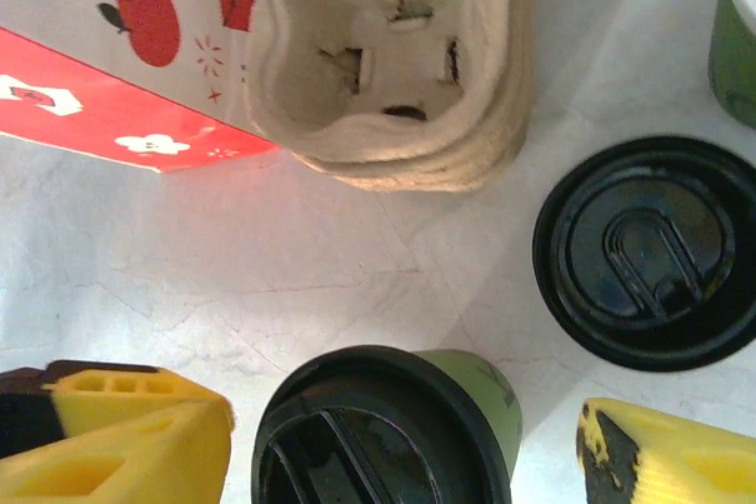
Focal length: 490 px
Query: Looking through the camera, which side of the loose black lid near [662, 252] does the takeout coffee near [376, 450] sit on, right or left?
Result: Left.
Query: If this photo were flipped left-to-right, would the loose black lid near [662, 252] be to the right or left of the takeout coffee near [376, 450]?
Result: Left.
